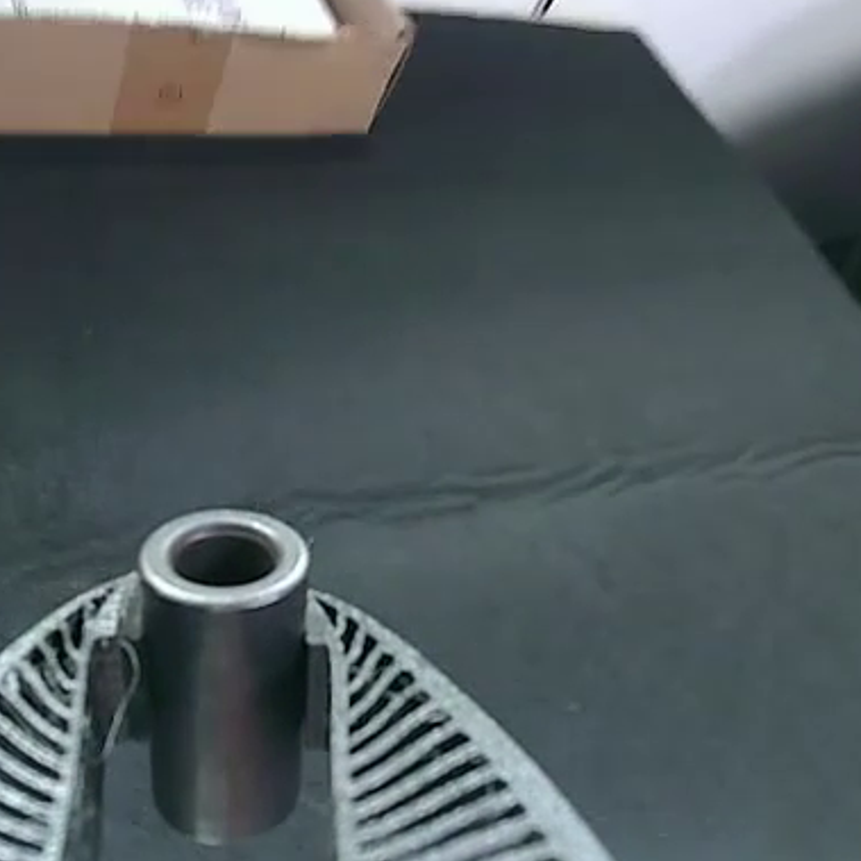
Q1. Measure the dark sleeve for me, longest side. No need to be exact.
A1. 4 centimetres

Q2. how wide is the dark sleeve, more than 1 centimetre? Yes or no?
A2. Yes

Q3. What's the range from the camera to the dark sleeve? No need to be exact.
A3. 12 centimetres

